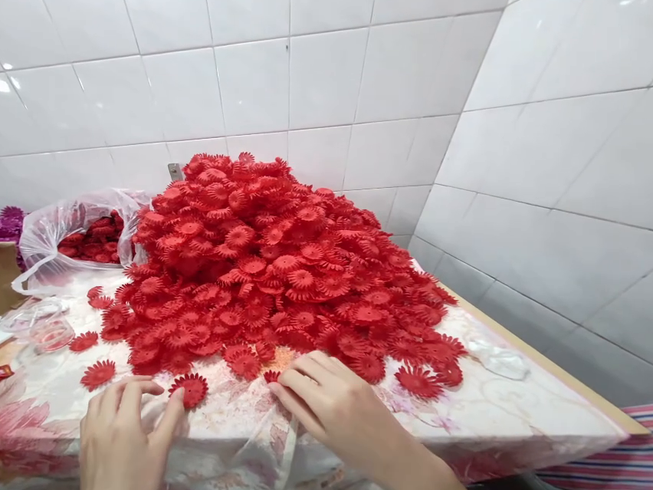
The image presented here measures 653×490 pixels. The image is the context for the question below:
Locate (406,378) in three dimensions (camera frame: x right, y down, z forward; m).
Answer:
(0.080, 0.189, 0.295)

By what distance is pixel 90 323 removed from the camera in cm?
28.3

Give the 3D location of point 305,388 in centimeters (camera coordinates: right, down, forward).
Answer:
(-1.6, 15.5, 19.8)

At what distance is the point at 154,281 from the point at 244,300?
15.8cm

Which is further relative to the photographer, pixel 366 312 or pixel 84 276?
pixel 84 276

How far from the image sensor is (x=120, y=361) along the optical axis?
23.4 centimetres

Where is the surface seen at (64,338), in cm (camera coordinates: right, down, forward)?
(-36.9, 18.2, 24.3)

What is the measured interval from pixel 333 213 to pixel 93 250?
0.55 m

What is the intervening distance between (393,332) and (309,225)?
219 mm

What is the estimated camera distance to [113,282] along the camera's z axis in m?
0.39

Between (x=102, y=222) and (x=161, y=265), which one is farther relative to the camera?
(x=102, y=222)

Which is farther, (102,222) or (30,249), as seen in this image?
(102,222)

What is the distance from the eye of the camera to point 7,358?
0.20 meters

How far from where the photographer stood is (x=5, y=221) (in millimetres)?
365

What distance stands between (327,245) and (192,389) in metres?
0.30

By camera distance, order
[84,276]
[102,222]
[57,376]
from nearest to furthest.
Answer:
[57,376]
[84,276]
[102,222]

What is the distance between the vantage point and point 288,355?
0.971 feet

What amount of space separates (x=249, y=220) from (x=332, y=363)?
28.4 centimetres

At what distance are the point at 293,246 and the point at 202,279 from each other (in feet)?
0.58

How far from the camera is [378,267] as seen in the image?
0.42 m

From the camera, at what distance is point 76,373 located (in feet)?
0.67

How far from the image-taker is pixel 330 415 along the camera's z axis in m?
0.18

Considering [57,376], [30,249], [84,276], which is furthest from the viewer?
[84,276]
